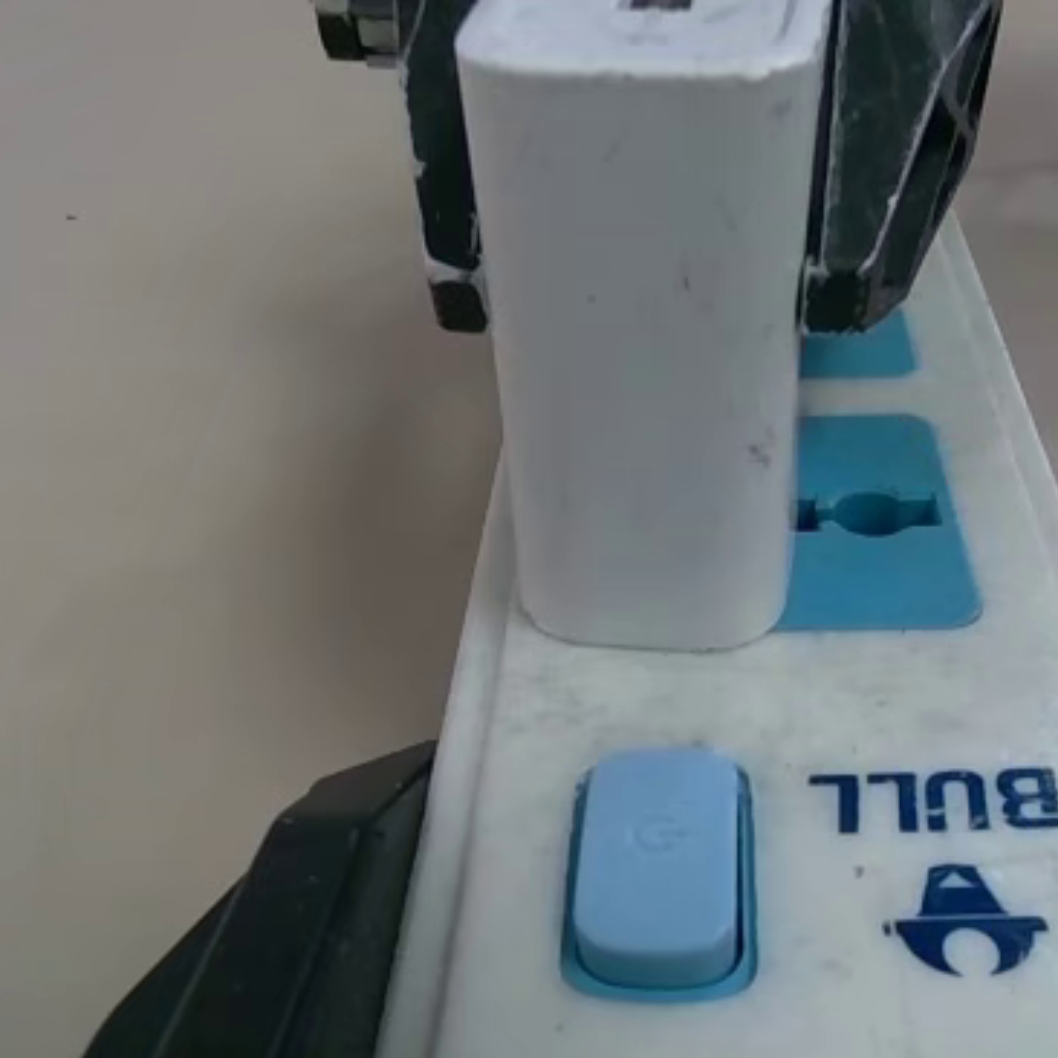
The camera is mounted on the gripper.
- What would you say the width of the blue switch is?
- 1.2 cm
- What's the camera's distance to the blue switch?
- 7.8 cm
